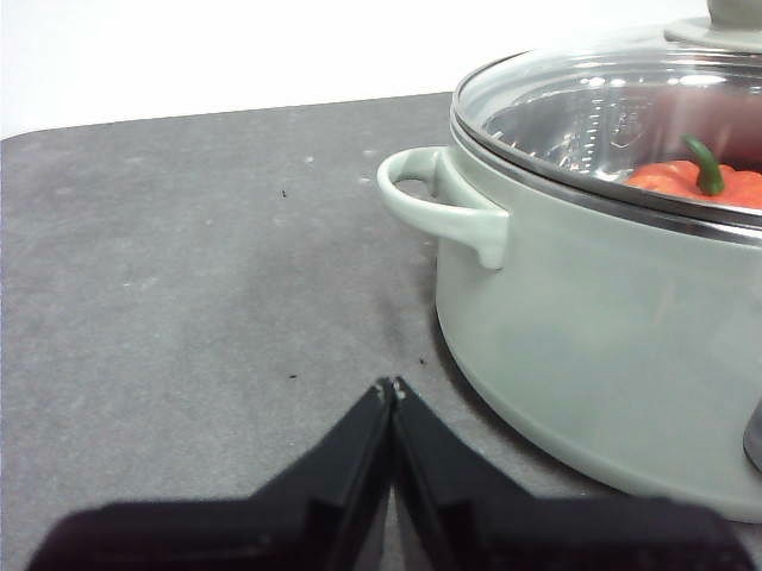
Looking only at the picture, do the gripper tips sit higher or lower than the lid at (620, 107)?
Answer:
In the picture, the gripper tips appear lower than the lid at (620, 107).
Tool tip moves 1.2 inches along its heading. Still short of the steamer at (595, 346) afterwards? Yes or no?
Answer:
Yes.
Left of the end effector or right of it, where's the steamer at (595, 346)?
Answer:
Right, that's it.
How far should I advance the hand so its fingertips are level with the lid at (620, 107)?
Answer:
That'd be 8.8 inches.
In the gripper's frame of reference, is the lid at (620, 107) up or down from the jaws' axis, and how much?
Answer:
Shift 2.3 inches up.
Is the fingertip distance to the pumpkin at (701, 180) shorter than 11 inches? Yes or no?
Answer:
Yes.
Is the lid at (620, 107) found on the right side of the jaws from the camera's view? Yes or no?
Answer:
Yes.
